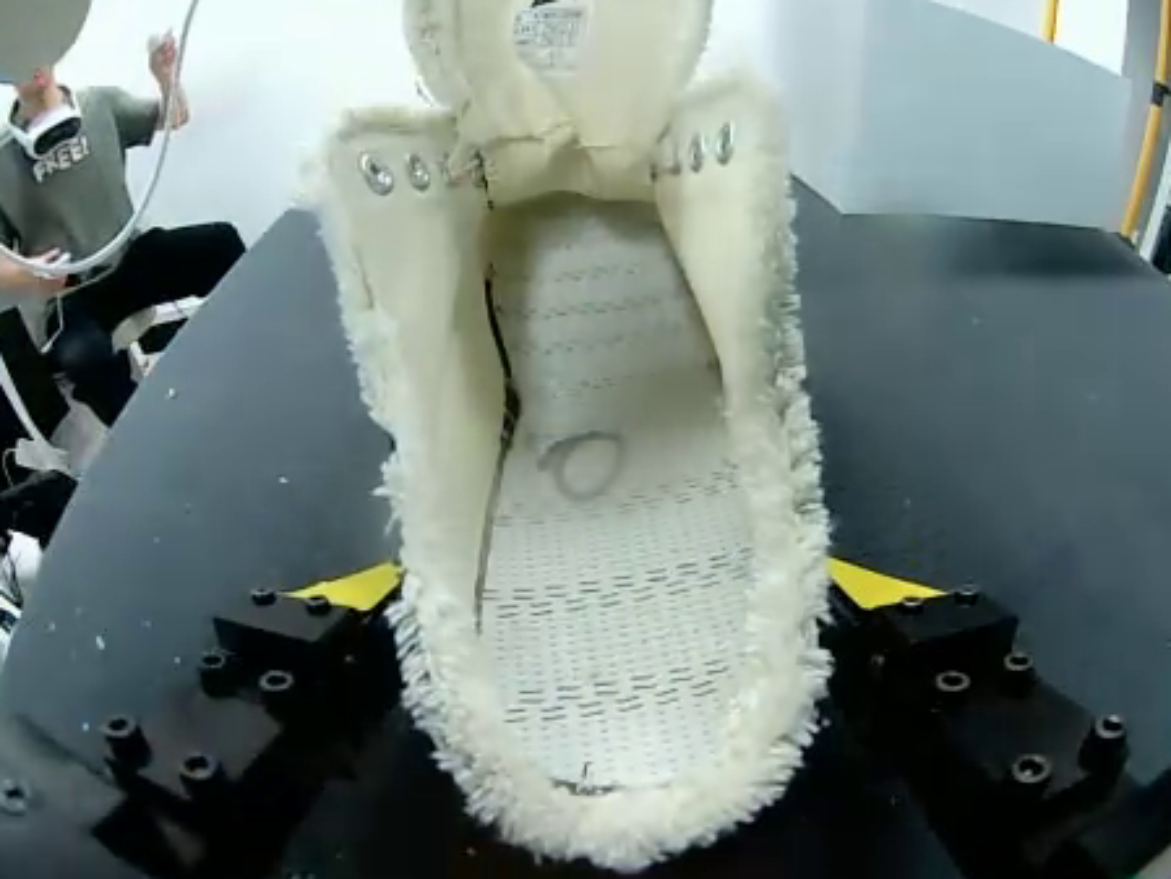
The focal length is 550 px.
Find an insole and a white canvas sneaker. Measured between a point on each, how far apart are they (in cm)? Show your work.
Insole: pixel (614, 585), depth ~ 11.5 cm
White canvas sneaker: pixel (546, 588), depth ~ 11.5 cm
Offset across the image ~ 1.5 cm
Depth offset = 11.5 - 11.5 = 0.0 cm
Distance = sqrt(offset across the image**2 + depth offset**2) = sqrt(1.5**2 + 0.0**2) = 1.5 cm
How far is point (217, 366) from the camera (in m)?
0.198
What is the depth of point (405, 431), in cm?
8.7
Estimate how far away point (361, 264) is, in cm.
9.4
